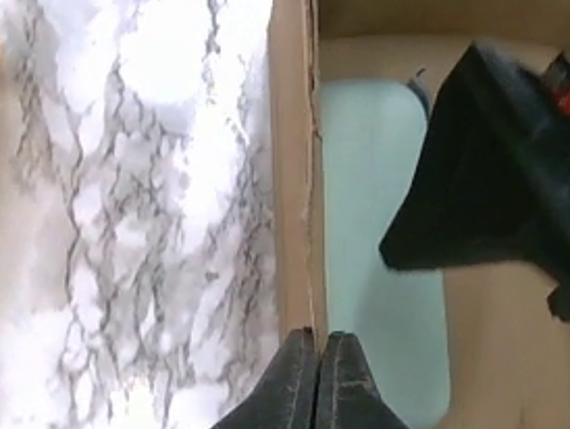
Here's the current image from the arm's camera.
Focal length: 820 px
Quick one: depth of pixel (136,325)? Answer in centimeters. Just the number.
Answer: 42.2
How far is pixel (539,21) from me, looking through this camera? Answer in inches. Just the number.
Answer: 16.5
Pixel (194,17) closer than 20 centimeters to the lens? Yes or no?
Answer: no
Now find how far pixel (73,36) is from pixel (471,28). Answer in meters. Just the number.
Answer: 0.208
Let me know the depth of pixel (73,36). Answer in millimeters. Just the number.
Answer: 437
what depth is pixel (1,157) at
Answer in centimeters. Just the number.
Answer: 42.6
